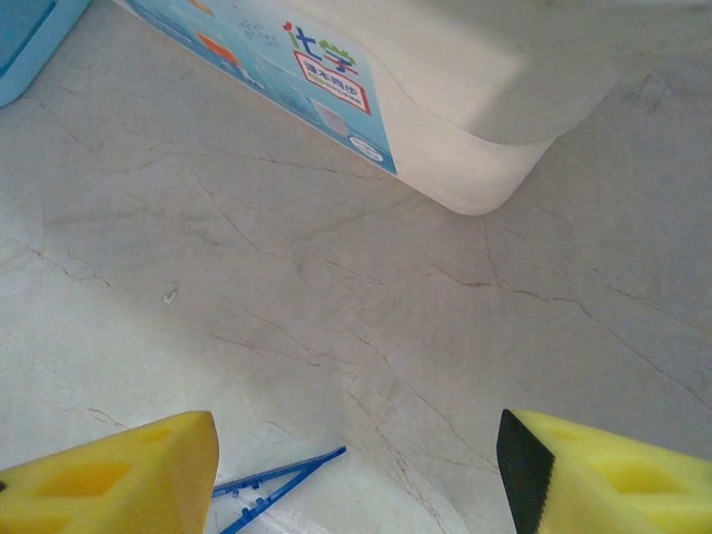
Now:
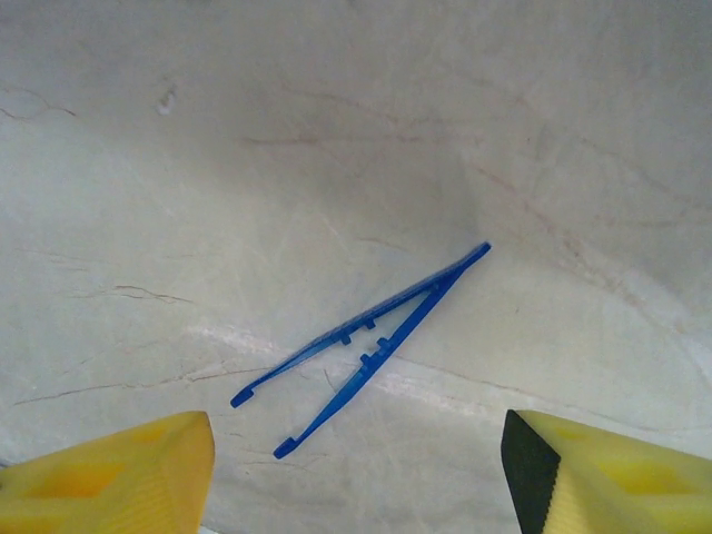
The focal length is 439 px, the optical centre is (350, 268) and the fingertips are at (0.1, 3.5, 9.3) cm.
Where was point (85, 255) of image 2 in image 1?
[76, 379]
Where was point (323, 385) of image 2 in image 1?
[210, 525]
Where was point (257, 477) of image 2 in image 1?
out of view
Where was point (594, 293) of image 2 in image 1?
[410, 501]
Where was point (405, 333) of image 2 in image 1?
[276, 498]
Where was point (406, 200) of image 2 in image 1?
[301, 403]
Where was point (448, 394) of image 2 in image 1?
out of view
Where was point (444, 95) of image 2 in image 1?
[340, 342]
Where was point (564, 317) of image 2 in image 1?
[388, 514]
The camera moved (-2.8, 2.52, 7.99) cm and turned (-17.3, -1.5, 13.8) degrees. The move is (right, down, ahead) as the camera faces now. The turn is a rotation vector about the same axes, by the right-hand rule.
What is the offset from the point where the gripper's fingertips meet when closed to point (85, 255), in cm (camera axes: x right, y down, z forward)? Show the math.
Match in image 1: (76, 379)
Lens distortion: too large to triangulate
Estimated depth ≈ 16.9 cm
Right of the camera = (x − centre x) × depth / focal length = (85 − 350) × 16.9 / 439 = -10.2 cm
Down from the camera = (y − centre y) × depth / focal length = (255 − 268) × 16.9 / 439 = -0.5 cm
Offset = (right, down, depth) − fingertips = (-10.2, -0.5, 16.9) − (0.1, 3.5, 9.3) = (-10.3, -4.0, 7.6) cm
If I closed now, would that point be between the fingertips? no
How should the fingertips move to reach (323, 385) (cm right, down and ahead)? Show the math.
Match in image 1: (210, 525)
Lens distortion: small
With the camera's turn undone = (210, 525) rotated by (17.3, 1.5, -13.8) degrees = (281, 390)
Disparity in x = 281 − 323 = -42 px
Pixels from centre = 281 − 350 = -69 px
Depth = (focal length × move right − pixels from centre × move ahead) / disparity = (439 × (-2.8) − (-69) × 7.99) / (-42) = (-1229.2 − (-551.31)) / (-42) = -677.89 / (-42) = 16.1 cm
Right of the camera = (x − centre x) × depth / focal length = (323 − 350) × 16.1 / 439 = -1.0 cm
Down from the camera = (y − centre y) × depth / focal length = (385 − 268) × 16.1 / 439 = 4.3 cm
Offset = (right, down, depth) − fingertips = (-1.0, 4.3, 16.1) − (0.1, 3.5, 9.3) = (-1.1, 0.8, 6.8) cm
If I closed now, would that point be between the fingertips? no
